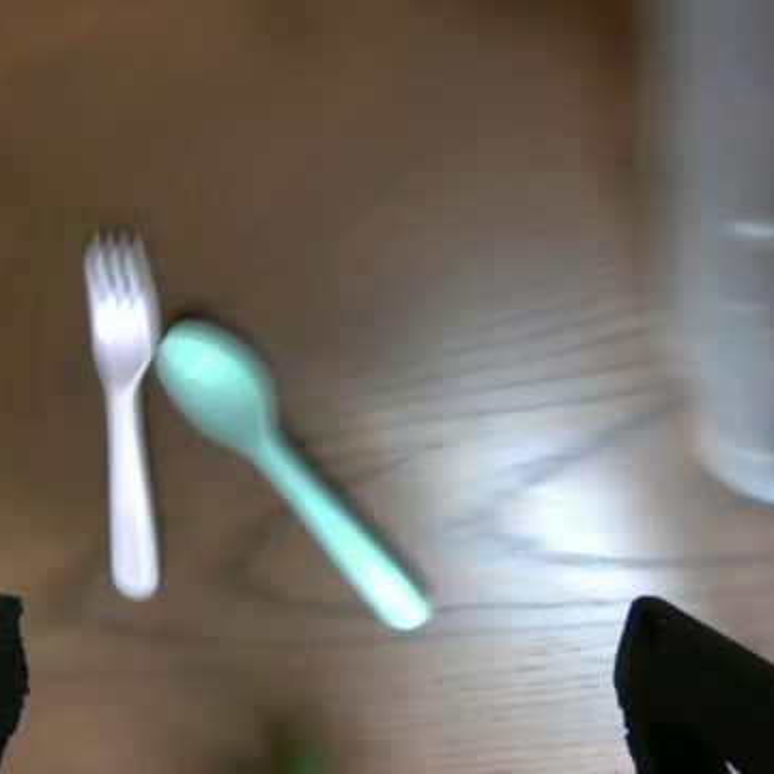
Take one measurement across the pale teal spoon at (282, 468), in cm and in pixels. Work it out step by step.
Physical size ≈ 16.2 cm
Edges: (175, 325), (402, 628)
Size in the image = √((402 − 175)² + (628 − 325)²) = 379 px
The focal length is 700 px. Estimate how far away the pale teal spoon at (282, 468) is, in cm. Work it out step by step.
Depth = focal length × physical size / size in the image = 700 × 16.2 / 379 = 29.9 cm
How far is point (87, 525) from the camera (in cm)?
31.9
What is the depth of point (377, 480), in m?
0.286
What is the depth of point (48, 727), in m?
0.368
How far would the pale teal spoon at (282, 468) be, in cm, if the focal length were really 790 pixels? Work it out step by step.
Depth = focal length × physical size / size in the image = 790 × 16.2 / 379 = 33.8 cm
